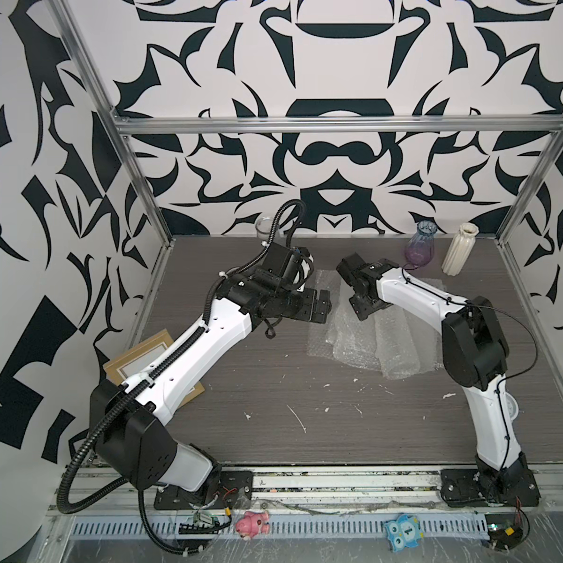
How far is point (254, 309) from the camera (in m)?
0.53
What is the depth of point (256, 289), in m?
0.55
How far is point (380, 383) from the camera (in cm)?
90.3
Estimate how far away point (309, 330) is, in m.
0.99
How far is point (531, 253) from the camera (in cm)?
112.1
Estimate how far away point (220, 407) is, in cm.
87.0
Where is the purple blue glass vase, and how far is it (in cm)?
(422, 245), 107.3 cm
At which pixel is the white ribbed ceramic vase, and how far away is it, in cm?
(462, 245), 101.8 cm
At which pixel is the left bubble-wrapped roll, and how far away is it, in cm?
(393, 353), 86.5 cm
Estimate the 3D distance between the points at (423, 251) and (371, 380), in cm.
42.2
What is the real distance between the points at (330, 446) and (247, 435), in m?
0.20
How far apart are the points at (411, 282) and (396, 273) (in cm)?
5.1
